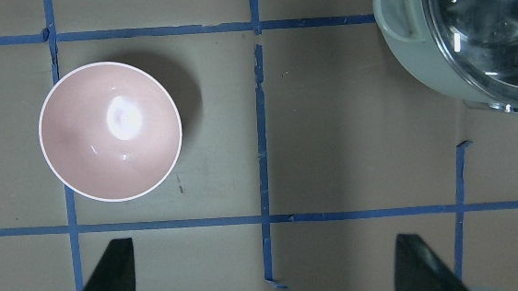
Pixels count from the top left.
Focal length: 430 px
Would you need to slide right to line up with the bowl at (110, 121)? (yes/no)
No.
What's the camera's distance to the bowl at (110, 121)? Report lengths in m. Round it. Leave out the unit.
0.50
